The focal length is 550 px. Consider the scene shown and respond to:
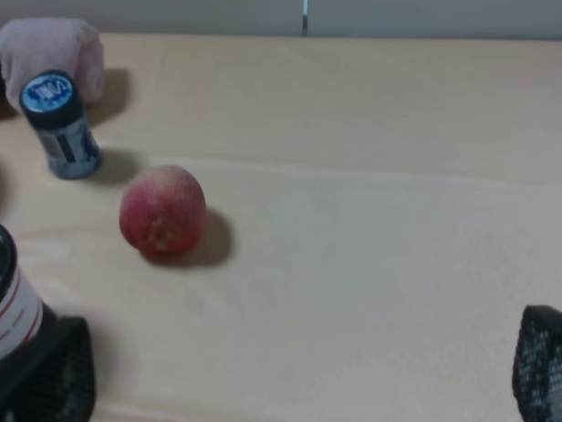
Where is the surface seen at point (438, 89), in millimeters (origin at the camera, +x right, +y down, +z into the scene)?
(171, -131, 600)

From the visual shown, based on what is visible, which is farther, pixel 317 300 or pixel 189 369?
pixel 317 300

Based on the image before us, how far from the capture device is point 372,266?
0.45 meters

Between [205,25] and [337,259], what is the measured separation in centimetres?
38.5

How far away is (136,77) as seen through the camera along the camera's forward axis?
62.2 cm

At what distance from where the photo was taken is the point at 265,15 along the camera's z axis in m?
0.67

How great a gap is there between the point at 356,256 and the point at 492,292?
107 millimetres

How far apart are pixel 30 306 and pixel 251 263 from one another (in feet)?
0.54

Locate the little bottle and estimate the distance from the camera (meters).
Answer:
(59, 126), 0.466 meters

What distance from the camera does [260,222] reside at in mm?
478

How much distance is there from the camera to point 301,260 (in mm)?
450

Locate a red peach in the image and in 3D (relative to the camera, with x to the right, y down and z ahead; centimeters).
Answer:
(163, 210), at (-8.8, 0.0, 41.4)

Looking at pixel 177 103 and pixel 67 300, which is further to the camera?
pixel 177 103

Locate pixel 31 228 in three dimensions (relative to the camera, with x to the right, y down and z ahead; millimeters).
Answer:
(-214, 15, 477)

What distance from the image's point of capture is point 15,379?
9.3 cm

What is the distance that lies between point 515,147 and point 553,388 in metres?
0.47

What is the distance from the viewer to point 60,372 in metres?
0.11

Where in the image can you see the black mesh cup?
[6, 310]

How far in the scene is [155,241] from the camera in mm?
428

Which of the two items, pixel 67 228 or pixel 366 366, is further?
pixel 67 228
